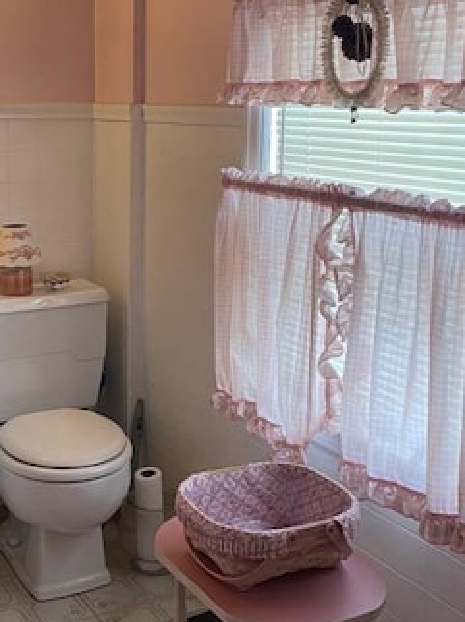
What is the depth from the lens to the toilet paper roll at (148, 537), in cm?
284.0
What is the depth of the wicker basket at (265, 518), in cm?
183.3
